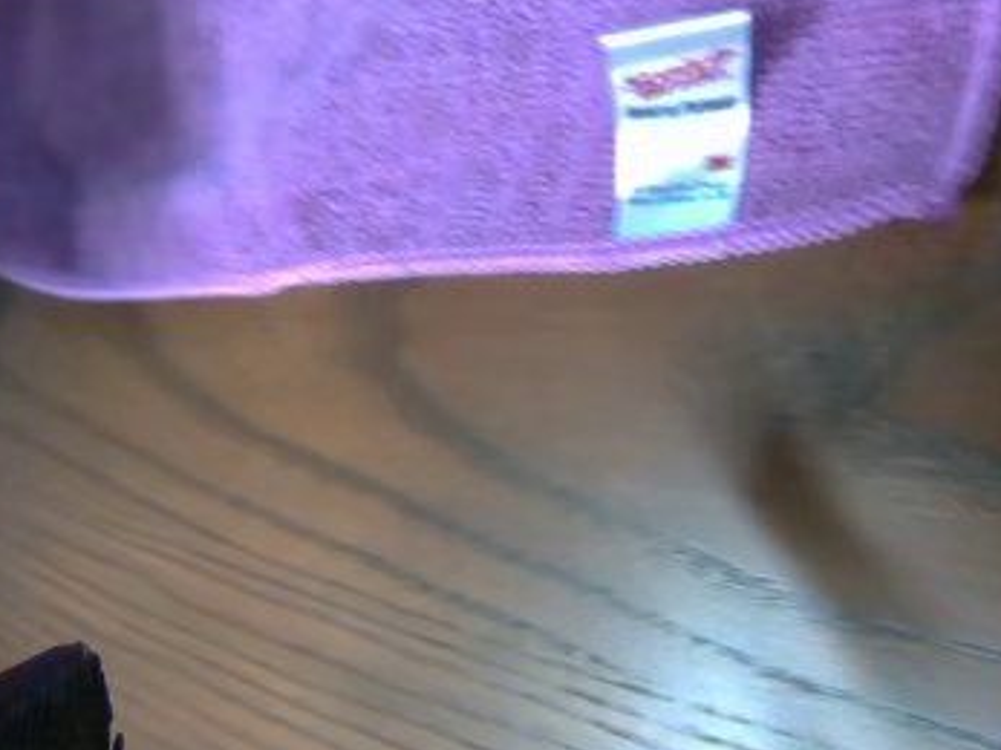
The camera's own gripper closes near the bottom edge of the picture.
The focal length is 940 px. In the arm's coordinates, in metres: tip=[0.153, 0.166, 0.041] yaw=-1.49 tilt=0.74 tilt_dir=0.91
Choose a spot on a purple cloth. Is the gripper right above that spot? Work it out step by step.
Purple cloth: pixel (272, 90)
Going straight down, the gripper lands at: (763, 641)
Offset right in the picture ~ -0.108 m
Offset up in the picture ~ 0.105 m
Picture right, in the arm's axes = (cos(yaw), sin(yaw)) = (cos(-1.49), sin(-1.49)) = (0.081, -0.997)
Picture up, in the arm's axes = (-sin(yaw), cos(yaw)) = (0.997, 0.081)
Move = offset right * picture right + offset up * picture up = -0.108 * (0.081, -0.997) + 0.105 * (0.997, 0.081) = (0.096, 0.116) m
Goal = tip + move = (0.153, 0.166) + (0.096, 0.116) = (0.249, 0.282) m
Distance to move = sqrt(0.096**2 + 0.116**2) = 0.151 m
Lined up (within 0.02 m)? 0.151 >= 0.02, so no
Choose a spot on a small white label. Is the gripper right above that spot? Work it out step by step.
Small white label: pixel (676, 62)
Going straight down, the gripper lands at: (763, 641)
Offset right in the picture ~ -0.009 m
Offset up in the picture ~ 0.087 m
Picture right, in the arm's axes = (cos(yaw), sin(yaw)) = (cos(-1.49), sin(-1.49)) = (0.081, -0.997)
Picture up, in the arm's axes = (-sin(yaw), cos(yaw)) = (0.997, 0.081)
Move = offset right * picture right + offset up * picture up = -0.009 * (0.081, -0.997) + 0.087 * (0.997, 0.081) = (0.086, 0.016) m
Goal = tip + move = (0.153, 0.166) + (0.086, 0.016) = (0.239, 0.182) m
Distance to move = sqrt(0.086**2 + 0.016**2) = 0.087 m
Lined up (within 0.02 m)? 0.087 >= 0.02, so no
